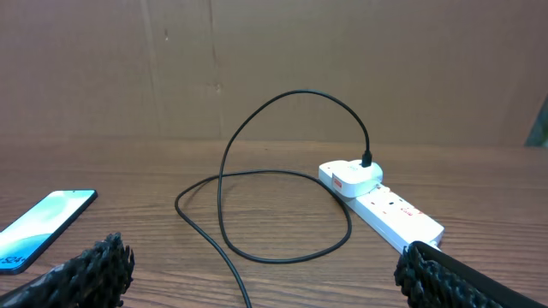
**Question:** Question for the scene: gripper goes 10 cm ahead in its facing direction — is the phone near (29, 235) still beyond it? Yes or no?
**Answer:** yes

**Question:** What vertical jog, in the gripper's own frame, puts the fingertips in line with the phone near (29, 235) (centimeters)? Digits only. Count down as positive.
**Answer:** 17.4

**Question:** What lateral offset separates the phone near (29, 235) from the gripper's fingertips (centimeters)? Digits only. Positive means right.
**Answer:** -31.5

